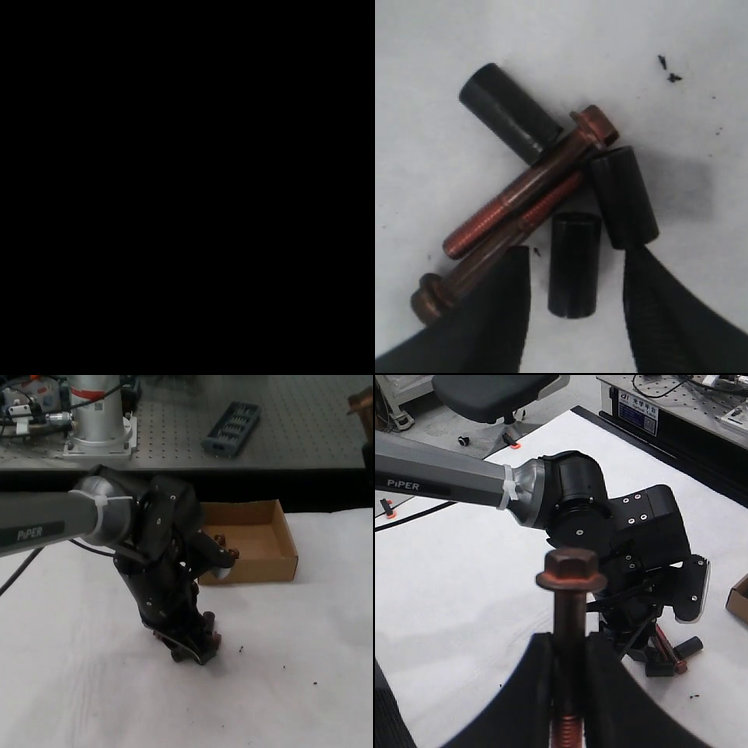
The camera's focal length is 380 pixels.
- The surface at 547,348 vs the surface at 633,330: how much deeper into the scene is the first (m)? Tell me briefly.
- About 0.044 m.
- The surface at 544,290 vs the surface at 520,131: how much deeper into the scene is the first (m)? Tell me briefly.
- About 0.021 m.
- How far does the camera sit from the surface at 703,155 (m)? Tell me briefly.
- About 0.144 m from the camera.
